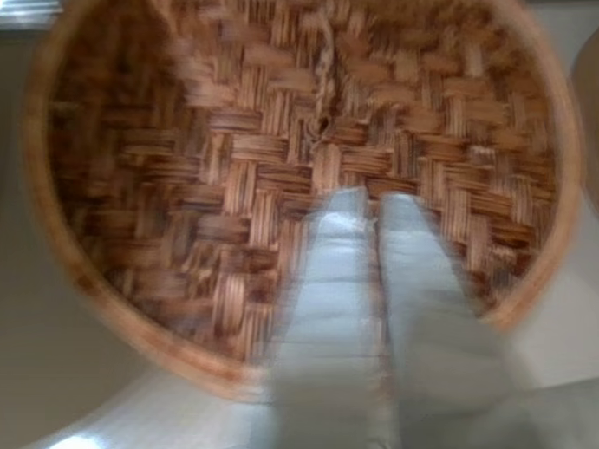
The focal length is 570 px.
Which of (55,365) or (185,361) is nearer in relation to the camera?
(185,361)

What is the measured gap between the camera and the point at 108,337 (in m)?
0.333

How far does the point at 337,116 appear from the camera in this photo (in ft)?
0.900

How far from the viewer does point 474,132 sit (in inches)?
11.01

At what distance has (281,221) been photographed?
258 millimetres

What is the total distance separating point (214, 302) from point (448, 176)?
0.413 ft

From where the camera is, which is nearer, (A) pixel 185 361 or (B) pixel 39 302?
(A) pixel 185 361

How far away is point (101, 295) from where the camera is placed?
239 millimetres

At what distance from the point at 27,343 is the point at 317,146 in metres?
0.205

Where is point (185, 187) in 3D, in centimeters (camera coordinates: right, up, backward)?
(-5.2, 1.7, -26.1)

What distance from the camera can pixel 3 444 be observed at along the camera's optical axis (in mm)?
312

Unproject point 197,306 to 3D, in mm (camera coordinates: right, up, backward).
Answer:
(-45, -36, -249)

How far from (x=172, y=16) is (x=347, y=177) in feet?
0.406

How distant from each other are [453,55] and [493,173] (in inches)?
2.75

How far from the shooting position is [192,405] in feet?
1.069

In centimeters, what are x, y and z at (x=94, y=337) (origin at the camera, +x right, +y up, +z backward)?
(-12.0, -6.6, -33.2)

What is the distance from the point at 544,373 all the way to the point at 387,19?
23.8 cm

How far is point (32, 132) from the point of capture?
260 millimetres

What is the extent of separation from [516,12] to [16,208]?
32.0cm

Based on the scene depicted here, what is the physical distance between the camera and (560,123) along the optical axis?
0.287 meters
